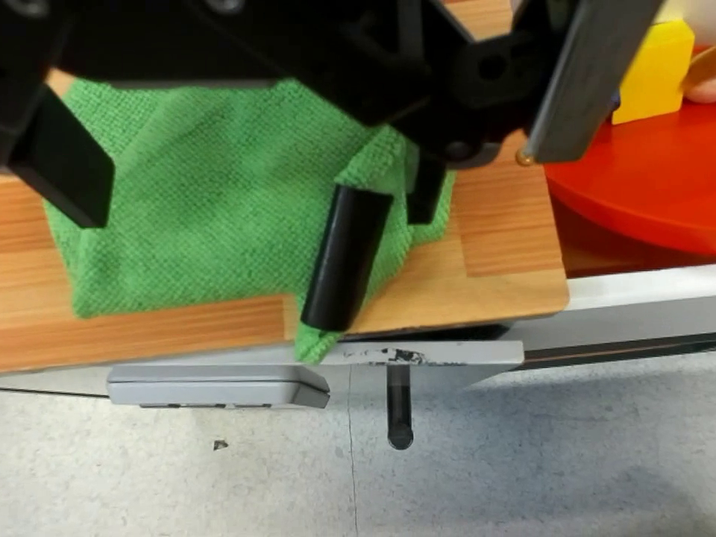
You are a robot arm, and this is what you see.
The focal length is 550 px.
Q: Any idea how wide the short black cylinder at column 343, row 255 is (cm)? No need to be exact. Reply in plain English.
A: Looks like 2 cm.
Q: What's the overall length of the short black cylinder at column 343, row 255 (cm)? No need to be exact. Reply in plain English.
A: Roughly 5 cm at its longest.
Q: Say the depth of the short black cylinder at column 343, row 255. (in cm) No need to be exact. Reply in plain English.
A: Looks like 19 cm.
